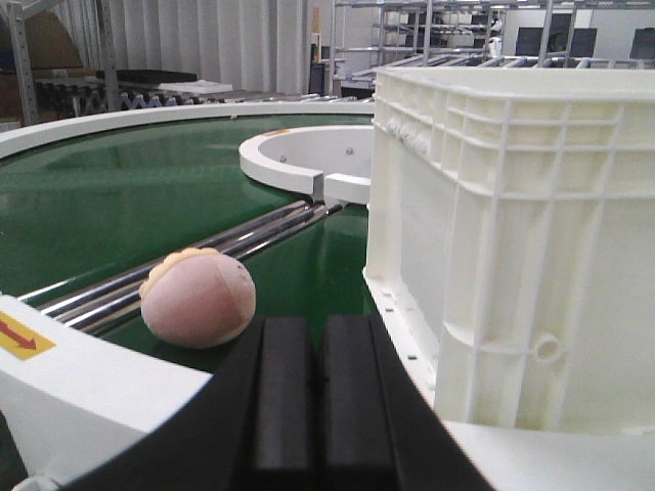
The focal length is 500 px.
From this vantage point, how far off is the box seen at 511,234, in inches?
10.6 inches
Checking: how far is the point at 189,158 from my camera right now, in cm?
111.7 centimetres
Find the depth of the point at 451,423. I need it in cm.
29.8 centimetres
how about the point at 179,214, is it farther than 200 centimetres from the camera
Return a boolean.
False
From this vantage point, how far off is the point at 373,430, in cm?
7.9 centimetres
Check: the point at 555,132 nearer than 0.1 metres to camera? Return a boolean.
False
